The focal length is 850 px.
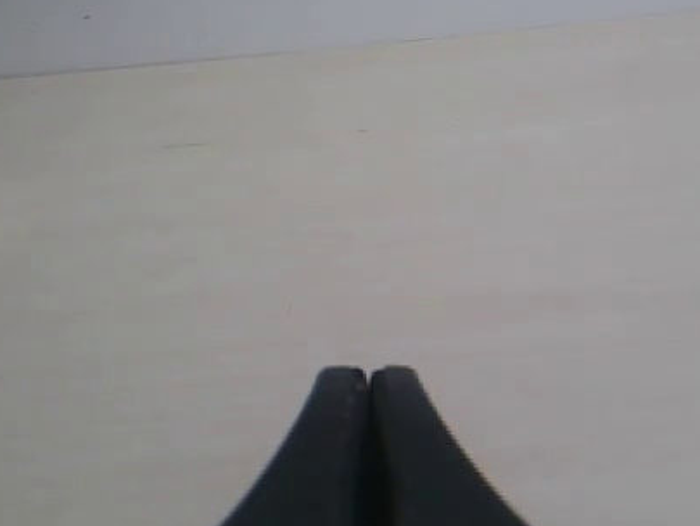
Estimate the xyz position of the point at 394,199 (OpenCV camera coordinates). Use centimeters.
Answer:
(2.6, -3.6, 49.0)

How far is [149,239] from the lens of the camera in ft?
1.54

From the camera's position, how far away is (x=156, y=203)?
0.50 metres

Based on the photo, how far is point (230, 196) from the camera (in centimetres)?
50.1

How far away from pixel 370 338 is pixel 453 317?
4.1 cm

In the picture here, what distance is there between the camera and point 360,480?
9.3 cm

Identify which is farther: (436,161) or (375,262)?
(436,161)

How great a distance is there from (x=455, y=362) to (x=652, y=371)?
0.273 ft

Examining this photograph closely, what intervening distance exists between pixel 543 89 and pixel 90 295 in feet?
1.11

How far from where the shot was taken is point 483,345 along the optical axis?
387mm

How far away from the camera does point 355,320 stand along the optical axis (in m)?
0.41

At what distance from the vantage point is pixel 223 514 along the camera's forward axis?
32.5 cm

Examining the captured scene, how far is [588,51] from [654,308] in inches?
11.95

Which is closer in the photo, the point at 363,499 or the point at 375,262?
the point at 363,499

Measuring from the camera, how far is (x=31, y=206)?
50.3 cm

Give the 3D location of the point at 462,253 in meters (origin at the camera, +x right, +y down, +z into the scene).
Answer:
(0.059, -0.005, 0.444)

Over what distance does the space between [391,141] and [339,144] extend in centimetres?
3.4

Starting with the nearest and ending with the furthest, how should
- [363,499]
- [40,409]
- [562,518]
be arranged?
[363,499] < [562,518] < [40,409]

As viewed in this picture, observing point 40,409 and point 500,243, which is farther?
point 500,243

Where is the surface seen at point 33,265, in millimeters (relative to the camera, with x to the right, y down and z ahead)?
(-167, 1, 456)

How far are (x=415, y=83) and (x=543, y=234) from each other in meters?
0.20

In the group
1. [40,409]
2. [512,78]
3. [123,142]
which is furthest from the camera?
[512,78]

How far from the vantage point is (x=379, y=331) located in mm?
399
